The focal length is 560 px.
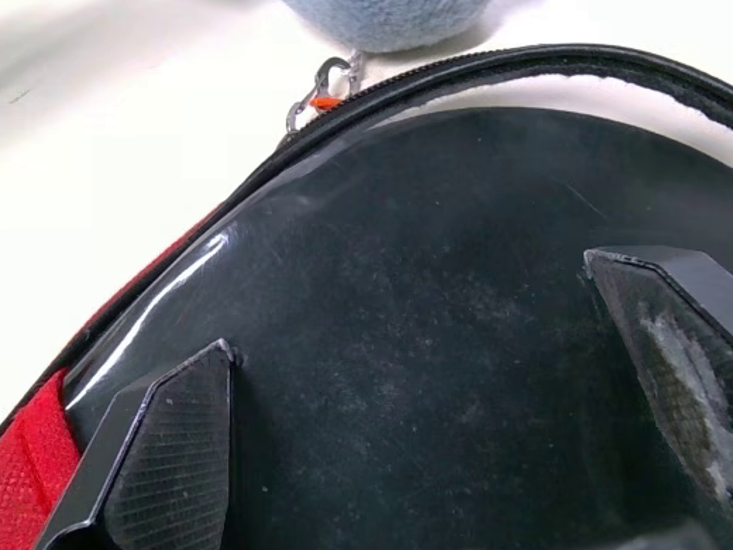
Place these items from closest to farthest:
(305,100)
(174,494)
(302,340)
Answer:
(174,494), (302,340), (305,100)

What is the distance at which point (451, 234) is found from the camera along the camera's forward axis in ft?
0.37

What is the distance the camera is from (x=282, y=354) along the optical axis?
0.10m

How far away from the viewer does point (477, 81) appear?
12.3 cm

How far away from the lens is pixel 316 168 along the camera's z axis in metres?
0.12

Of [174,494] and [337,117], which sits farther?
[337,117]

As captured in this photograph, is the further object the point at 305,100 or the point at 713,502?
the point at 305,100

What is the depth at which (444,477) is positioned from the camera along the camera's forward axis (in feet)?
0.31

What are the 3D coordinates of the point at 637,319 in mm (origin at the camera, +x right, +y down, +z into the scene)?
(43, 7, 88)

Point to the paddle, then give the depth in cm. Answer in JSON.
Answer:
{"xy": [475, 378], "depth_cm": 10.1}

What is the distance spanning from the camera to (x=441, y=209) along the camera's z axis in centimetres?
11.6

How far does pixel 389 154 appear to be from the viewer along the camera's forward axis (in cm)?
12.1

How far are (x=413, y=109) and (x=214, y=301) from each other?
6.0cm

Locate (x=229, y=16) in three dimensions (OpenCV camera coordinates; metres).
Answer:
(-0.043, -0.081, 0.174)

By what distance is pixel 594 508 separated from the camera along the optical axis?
0.09m

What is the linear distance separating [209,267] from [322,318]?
0.086 ft

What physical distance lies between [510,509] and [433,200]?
0.06m

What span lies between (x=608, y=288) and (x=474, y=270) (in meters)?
0.03
